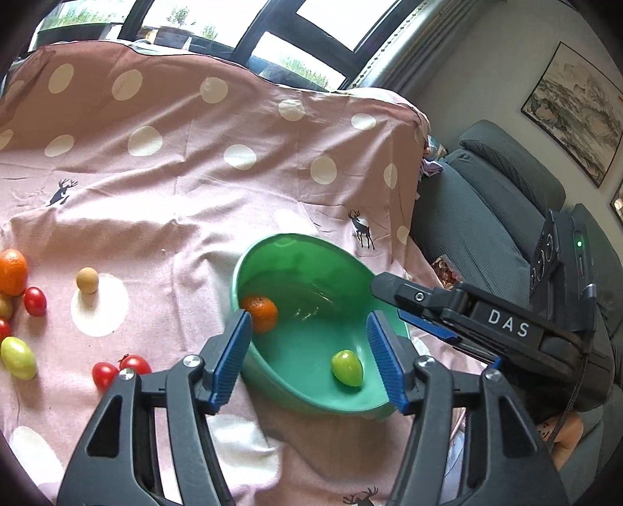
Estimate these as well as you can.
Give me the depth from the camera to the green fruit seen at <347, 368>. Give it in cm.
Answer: 23.8 centimetres
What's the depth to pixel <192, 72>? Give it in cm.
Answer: 34.9 centimetres
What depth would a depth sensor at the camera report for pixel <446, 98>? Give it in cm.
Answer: 96.6 centimetres
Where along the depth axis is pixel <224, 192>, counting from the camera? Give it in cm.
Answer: 38.4 centimetres
